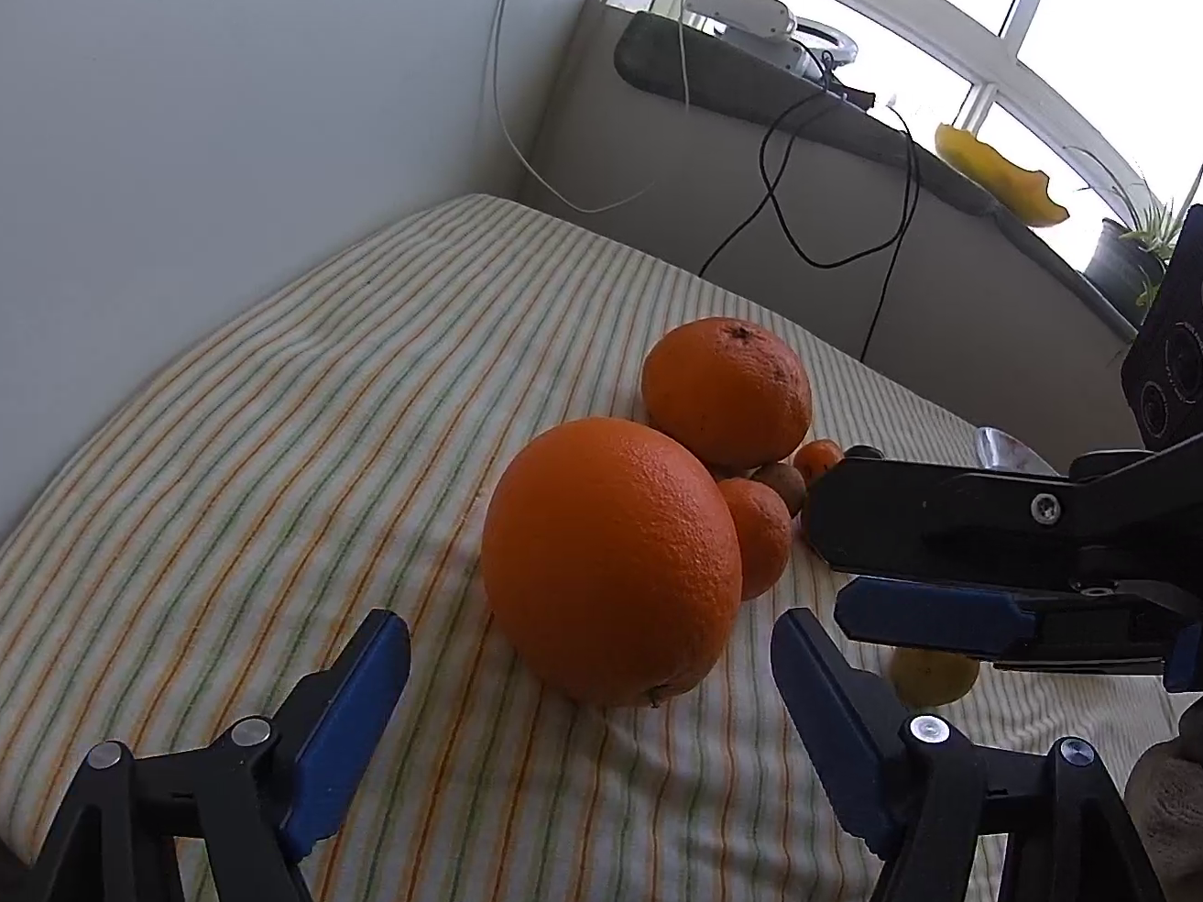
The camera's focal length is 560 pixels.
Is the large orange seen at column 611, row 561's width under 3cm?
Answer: Nope
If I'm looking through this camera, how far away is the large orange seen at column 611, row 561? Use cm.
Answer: 11.2cm
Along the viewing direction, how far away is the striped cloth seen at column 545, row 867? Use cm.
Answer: 10.3cm
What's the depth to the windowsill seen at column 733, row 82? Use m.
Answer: 0.441m
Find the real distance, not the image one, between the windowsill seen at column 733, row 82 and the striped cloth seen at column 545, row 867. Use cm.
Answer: 59.0cm
